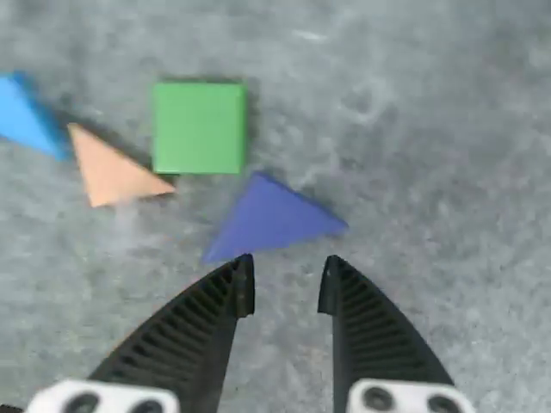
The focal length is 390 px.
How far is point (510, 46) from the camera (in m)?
0.163
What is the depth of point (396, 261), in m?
0.188
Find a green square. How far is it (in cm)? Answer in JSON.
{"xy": [199, 127], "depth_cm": 15.3}
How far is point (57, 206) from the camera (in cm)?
16.6
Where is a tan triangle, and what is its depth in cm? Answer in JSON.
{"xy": [111, 172], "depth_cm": 15.8}
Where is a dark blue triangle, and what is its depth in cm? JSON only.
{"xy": [270, 218], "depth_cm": 16.7}
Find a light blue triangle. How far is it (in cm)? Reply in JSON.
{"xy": [26, 117], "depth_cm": 14.5}
